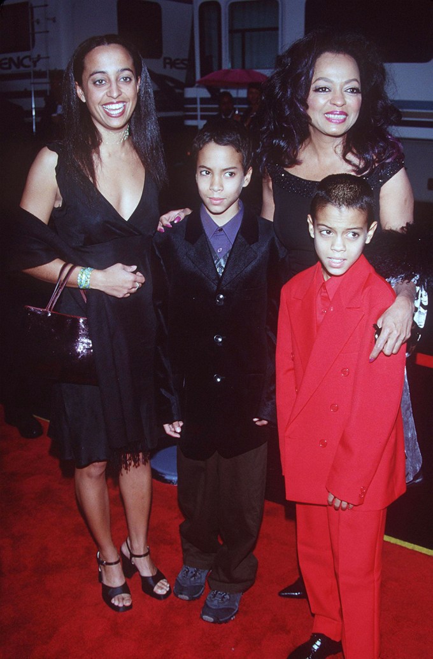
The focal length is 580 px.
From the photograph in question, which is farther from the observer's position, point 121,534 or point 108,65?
point 121,534

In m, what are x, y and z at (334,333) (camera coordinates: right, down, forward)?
(0.33, 0.01, 1.64)

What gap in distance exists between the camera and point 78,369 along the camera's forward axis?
6.48ft

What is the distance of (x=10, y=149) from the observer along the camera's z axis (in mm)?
5156

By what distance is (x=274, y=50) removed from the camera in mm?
7547

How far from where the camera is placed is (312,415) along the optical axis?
1729 millimetres

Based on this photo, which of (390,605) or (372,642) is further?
(390,605)

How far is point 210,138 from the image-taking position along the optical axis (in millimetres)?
1851

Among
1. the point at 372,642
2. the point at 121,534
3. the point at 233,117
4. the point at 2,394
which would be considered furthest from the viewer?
the point at 233,117

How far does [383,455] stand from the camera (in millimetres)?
1682

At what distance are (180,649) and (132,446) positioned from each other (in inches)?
29.3

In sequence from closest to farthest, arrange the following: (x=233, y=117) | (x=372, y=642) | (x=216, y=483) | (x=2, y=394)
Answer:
(x=372, y=642)
(x=216, y=483)
(x=2, y=394)
(x=233, y=117)

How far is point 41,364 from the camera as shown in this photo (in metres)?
1.95

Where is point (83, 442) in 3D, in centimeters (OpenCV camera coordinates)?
(-48, 41, 208)

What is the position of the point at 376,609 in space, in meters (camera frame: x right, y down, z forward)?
(0.49, 0.85, 1.76)

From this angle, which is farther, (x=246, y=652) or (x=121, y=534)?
(x=121, y=534)

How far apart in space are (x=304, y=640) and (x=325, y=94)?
1.92m

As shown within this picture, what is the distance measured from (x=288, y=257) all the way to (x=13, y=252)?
0.96 m

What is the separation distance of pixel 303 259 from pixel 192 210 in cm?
43

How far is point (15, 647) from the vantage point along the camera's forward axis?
2.08 meters

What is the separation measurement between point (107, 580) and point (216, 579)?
1.44 feet

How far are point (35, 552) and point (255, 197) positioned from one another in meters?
4.95

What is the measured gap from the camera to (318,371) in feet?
5.49
